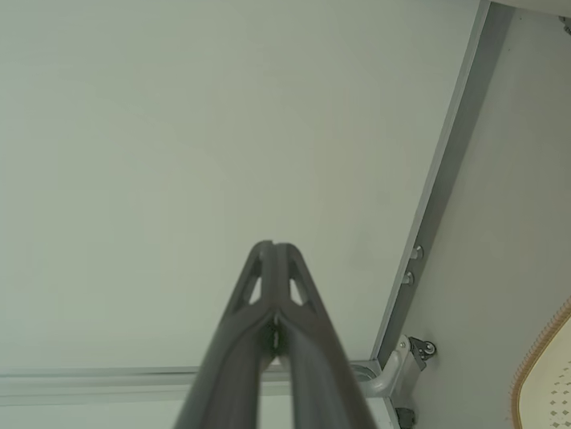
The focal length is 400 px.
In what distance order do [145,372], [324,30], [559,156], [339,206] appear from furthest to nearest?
1. [145,372]
2. [339,206]
3. [324,30]
4. [559,156]

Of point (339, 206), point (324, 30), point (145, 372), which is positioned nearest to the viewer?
point (324, 30)

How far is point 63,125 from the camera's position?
71.0 cm

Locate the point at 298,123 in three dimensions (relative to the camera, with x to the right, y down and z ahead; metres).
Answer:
(0.024, -0.174, 0.763)

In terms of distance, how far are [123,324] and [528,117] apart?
97.6 cm

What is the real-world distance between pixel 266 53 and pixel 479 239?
1.783 ft

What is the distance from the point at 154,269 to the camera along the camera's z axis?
899 millimetres

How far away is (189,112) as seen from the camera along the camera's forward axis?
728 millimetres

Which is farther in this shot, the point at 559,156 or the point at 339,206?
the point at 339,206

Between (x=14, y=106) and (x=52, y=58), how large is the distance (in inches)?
4.75

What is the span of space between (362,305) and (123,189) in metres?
0.651

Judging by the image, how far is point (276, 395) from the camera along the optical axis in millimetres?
1004

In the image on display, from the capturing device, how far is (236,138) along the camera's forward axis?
2.505 feet

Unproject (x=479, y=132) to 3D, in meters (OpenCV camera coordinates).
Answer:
(0.384, -0.163, 0.805)

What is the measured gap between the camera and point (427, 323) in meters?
0.992

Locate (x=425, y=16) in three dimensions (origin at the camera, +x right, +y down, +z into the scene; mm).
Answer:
(239, -339, 691)

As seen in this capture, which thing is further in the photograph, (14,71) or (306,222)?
(306,222)

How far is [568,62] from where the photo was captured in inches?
23.54

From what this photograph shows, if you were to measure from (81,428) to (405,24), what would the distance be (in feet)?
3.603

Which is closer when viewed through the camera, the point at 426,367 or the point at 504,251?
the point at 504,251

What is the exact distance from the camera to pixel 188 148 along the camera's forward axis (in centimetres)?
76.2

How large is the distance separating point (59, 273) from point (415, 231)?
0.826 metres

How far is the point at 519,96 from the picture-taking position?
0.698 metres
